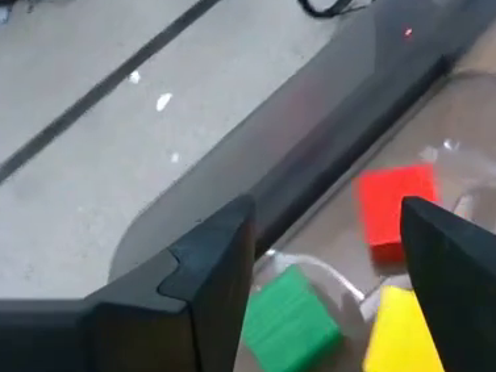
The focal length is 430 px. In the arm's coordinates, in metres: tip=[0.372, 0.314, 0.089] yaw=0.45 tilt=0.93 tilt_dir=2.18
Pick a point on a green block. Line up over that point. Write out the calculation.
Green block: pixel (288, 314)
Where the gripper would land: (354, 298)
Offset right in the picture ≈ -0.021 m
Offset up in the picture ≈ -0.012 m
Picture right, in the arm's axes = (cos(yaw), sin(yaw)) = (cos(0.45), sin(0.45)) = (0.900, 0.435)
Picture up, in the arm's axes = (-sin(yaw), cos(yaw)) = (-0.435, 0.900)
Move = offset right * picture right + offset up * picture up = -0.021 * (0.900, 0.435) + (-0.012) * (-0.435, 0.900) = (-0.014, -0.020) m
New position = tip + move = (0.372, 0.314) + (-0.014, -0.020) = (0.358, 0.294) m
Distance to move = sqrt((-0.014)^2 + (-0.020)^2) = 0.024 m
Lined up to begin with (within 0.02 m)? 0.024 >= 0.02, so no
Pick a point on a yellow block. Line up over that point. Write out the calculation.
Yellow block: pixel (403, 334)
Where the gripper would land: (354, 298)
Offset right in the picture ≈ 0.017 m
Offset up in the picture ≈ -0.020 m
Picture right, in the arm's axes = (cos(yaw), sin(yaw)) = (cos(0.45), sin(0.45)) = (0.900, 0.435)
Picture up, in the arm's axes = (-sin(yaw), cos(yaw)) = (-0.435, 0.900)
Move = offset right * picture right + offset up * picture up = 0.017 * (0.900, 0.435) + (-0.020) * (-0.435, 0.900) = (0.024, -0.011) m
New position = tip + move = (0.372, 0.314) + (0.024, -0.011) = (0.396, 0.303) m
Distance to move = sqrt(0.024^2 + (-0.011)^2) = 0.026 m
Lined up to begin with (within 0.02 m)? 0.026 >= 0.02, so no
